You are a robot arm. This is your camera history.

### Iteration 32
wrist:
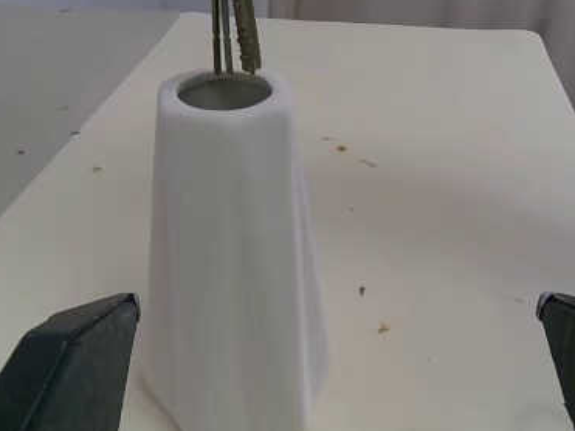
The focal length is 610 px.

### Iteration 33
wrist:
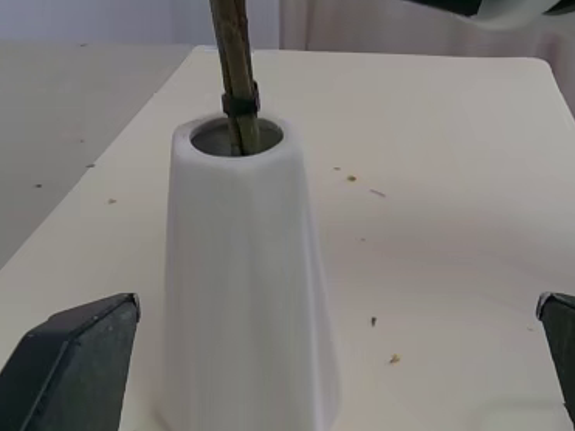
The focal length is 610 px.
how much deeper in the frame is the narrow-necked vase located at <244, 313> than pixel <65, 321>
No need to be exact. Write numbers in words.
one hundred twenty-three millimetres
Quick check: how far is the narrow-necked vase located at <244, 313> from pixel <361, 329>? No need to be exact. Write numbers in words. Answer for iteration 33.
one hundred twenty-five millimetres
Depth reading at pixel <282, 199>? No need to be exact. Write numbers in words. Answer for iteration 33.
one hundred ninety-seven millimetres
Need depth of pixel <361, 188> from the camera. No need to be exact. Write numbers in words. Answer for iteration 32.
four hundred seven millimetres
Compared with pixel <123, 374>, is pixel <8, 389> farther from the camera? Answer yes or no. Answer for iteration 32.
no
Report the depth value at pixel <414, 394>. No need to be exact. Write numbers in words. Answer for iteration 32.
two hundred sixty-six millimetres
